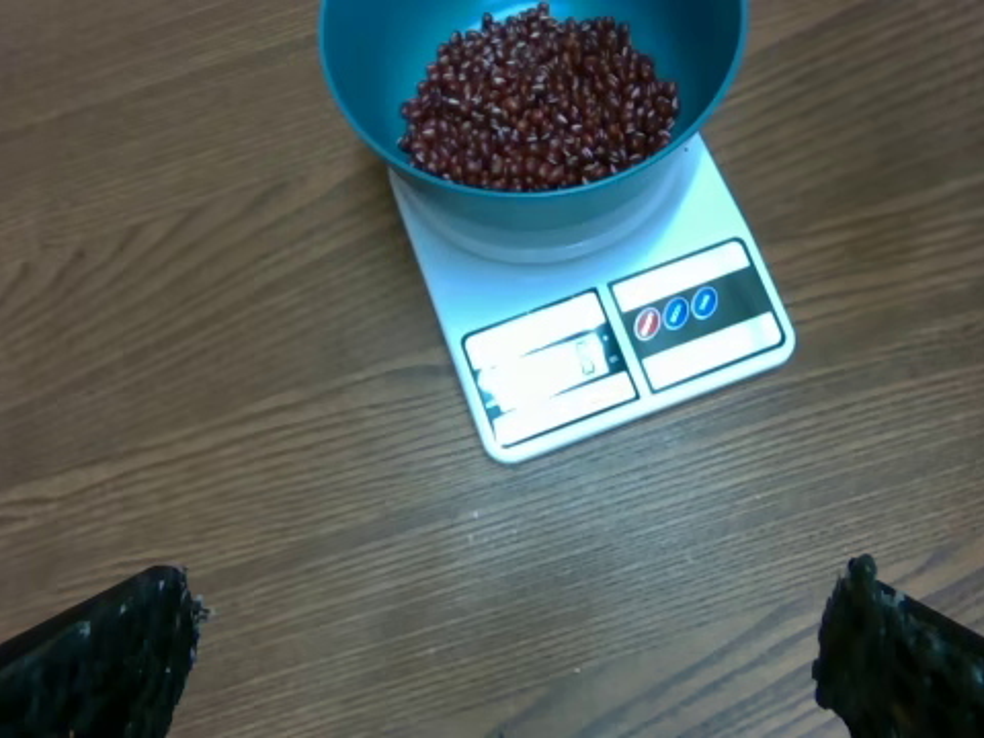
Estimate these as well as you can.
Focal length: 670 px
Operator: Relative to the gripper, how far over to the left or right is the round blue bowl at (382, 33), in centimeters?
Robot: 6.1 left
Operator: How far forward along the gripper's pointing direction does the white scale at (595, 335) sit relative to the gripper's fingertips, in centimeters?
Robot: 21.3
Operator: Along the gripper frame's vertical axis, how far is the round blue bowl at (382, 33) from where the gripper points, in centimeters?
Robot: 7.7 up
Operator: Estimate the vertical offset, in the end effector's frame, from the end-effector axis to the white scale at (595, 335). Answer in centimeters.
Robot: 4.9 down
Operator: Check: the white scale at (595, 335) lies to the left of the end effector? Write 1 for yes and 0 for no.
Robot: 0
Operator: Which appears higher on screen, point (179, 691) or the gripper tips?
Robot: the gripper tips
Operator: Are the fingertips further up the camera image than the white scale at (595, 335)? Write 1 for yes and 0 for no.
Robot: 0
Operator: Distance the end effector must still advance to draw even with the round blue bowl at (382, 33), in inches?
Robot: 10.3
